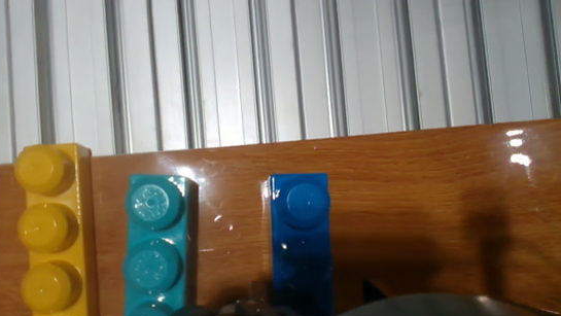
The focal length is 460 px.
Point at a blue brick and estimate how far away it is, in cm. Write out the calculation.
Location: (299, 189)
Endpoints: (273, 249), (329, 248)
Size in the image = √((329 - 273)² + (249 - 248)²) = 56 px
Physical size ≈ 2.9 cm
Depth = focal length × physical size / size in the image = 460 × 2.9 / 56 = 23.8 cm
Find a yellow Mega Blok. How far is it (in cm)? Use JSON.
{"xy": [51, 166], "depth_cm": 24.8}
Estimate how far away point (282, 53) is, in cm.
29.2
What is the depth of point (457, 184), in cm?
28.6
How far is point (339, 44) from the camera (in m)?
0.29
